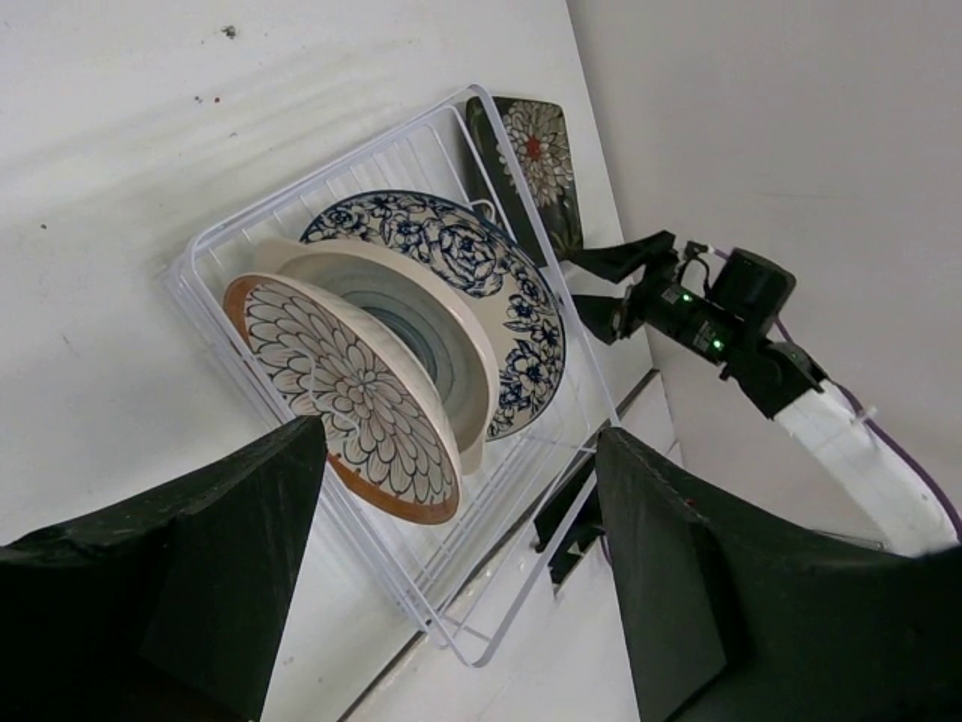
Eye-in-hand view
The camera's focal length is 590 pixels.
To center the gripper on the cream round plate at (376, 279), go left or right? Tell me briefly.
Hmm, left.
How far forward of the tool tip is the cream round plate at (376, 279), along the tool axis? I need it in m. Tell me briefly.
The cream round plate at (376, 279): 0.202 m.
